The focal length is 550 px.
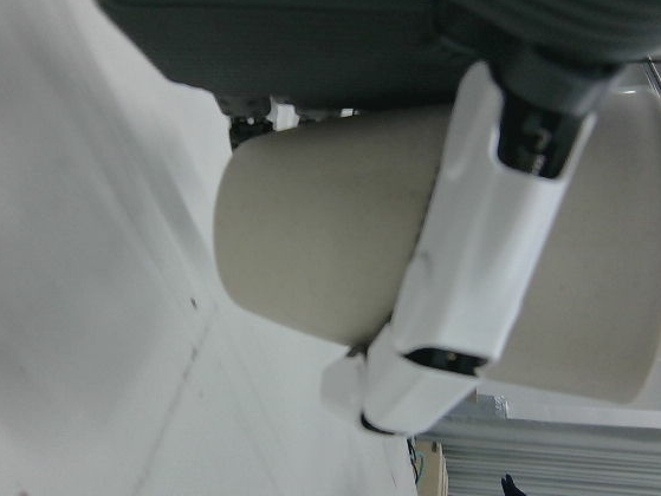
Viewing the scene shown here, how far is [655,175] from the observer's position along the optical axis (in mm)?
96

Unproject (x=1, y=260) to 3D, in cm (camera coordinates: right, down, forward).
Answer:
(-11.7, 0.4, 19.2)

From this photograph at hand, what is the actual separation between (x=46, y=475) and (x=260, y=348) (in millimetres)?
215

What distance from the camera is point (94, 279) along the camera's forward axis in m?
0.239

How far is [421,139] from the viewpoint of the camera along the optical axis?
0.107 metres

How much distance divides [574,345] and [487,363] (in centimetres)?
2.1

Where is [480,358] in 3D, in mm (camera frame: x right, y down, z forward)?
(25, 18, 91)

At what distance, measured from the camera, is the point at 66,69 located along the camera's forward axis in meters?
0.225

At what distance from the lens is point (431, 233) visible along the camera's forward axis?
0.088 meters

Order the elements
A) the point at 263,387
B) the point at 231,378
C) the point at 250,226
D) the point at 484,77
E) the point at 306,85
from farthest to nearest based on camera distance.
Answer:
the point at 263,387 → the point at 231,378 → the point at 250,226 → the point at 306,85 → the point at 484,77

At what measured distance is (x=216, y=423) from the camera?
346mm

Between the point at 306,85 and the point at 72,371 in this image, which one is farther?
the point at 72,371

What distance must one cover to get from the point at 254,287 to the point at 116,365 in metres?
0.159

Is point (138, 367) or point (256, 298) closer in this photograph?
point (256, 298)

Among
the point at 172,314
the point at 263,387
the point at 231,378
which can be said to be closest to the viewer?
the point at 172,314

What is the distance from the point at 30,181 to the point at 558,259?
191mm

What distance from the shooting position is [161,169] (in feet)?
0.955

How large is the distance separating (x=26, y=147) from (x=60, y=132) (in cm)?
2.0

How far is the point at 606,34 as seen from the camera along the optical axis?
61mm

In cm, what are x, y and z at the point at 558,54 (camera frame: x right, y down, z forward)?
(2.8, -2.4, 6.9)

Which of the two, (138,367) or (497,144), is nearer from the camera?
(497,144)

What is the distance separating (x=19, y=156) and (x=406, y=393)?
176 millimetres

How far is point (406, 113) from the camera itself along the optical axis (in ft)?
0.368
